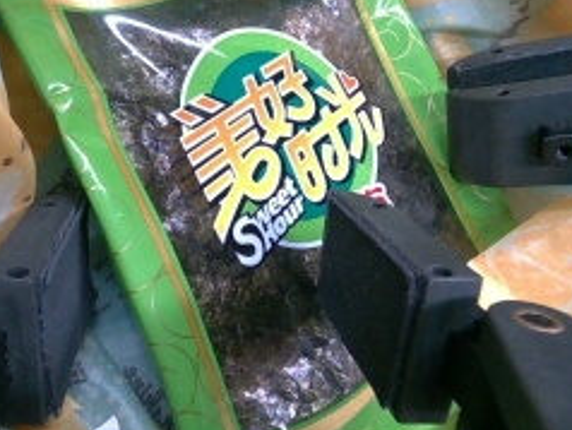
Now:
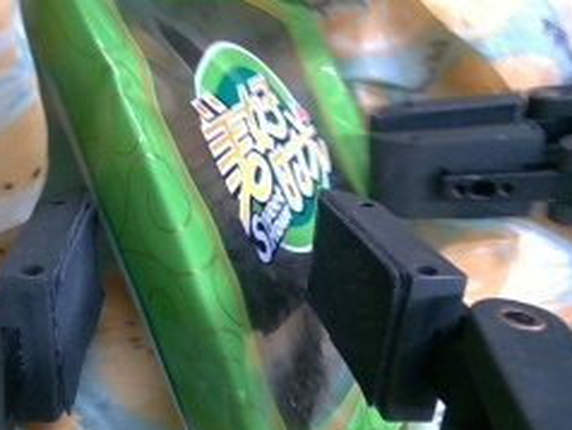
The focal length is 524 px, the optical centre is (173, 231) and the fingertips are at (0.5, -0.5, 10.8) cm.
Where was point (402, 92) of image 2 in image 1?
[488, 37]
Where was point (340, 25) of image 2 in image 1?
out of view
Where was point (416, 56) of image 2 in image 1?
out of view
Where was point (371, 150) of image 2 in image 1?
[450, 109]
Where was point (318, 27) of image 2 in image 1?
out of view
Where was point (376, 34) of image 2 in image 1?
out of view
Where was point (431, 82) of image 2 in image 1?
[523, 23]
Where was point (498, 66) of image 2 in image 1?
out of view
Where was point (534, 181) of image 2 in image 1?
out of view
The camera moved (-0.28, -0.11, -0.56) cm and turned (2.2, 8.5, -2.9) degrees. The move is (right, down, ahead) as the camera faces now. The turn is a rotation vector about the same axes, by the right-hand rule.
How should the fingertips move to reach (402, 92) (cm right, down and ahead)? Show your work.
Same point in image 1: (488, 37)
Lens distortion: small
With the camera's turn undone = (488, 37) rotated by (-2.2, -8.5, 2.9) degrees = (395, 86)
Shift in x = 395 - 402 = -7 px, too small to triangulate
Depth ~ 15.9 cm
Right of the camera = (x - centre x) * depth / focal length = (402 - 173) * 15.9 / 524 = 6.9 cm
Down from the camera = (y - centre y) * depth / focal length = (92 - 231) * 15.9 / 524 = -4.2 cm
Offset = (right, down, depth) - fingertips = (6.9, -4.2, 15.9) - (0.5, -0.5, 10.8) = (6.4, -3.7, 5.1) cm
If I closed now, would that point be between the fingertips? no
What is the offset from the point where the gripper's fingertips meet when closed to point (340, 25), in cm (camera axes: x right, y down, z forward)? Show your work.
Same point in image 1: out of view, so can't triangulate
Depth ~ 15.3 cm
Right of the camera = (x - centre x) * depth / focal length = (340 - 173) * 15.3 / 524 = 4.9 cm
Down from the camera = (y - centre y) * depth / focal length = (25 - 231) * 15.3 / 524 = -6.0 cm
Offset = (right, down, depth) - fingertips = (4.9, -6.0, 15.3) - (0.5, -0.5, 10.8) = (4.4, -5.5, 4.5) cm
If I closed now, would that point be between the fingertips? no
